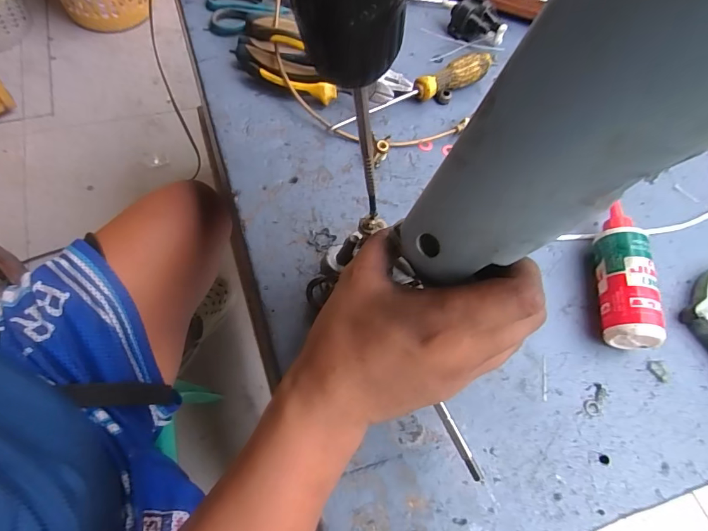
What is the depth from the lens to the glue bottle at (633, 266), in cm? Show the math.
Edges: (615, 201), (637, 349)
True span parallel to the image plane ≈ 13.7 cm
Apparent span = √((637 - 615)² + (349 - 201)²) = 150 px
Focal length ≈ 410 px
Distance from the camera = focal length × true span / apparent span = 410 × 13.7 / 150 = 37.4 cm
